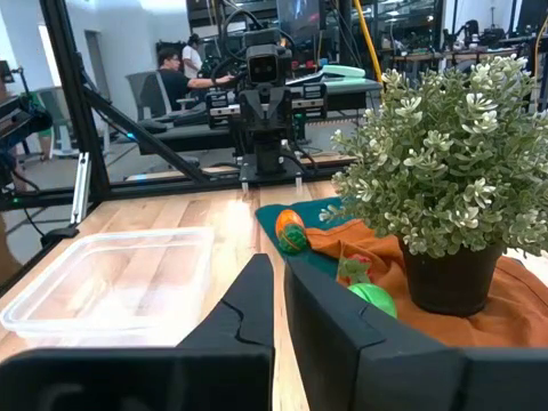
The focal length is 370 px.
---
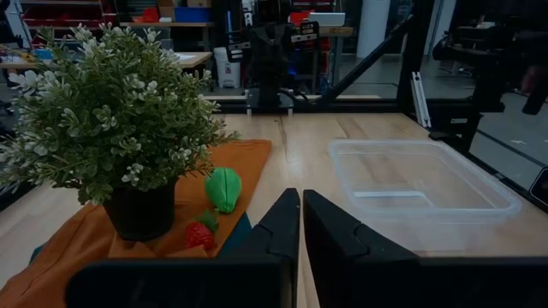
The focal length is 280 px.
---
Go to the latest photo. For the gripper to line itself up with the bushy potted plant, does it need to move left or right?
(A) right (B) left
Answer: B
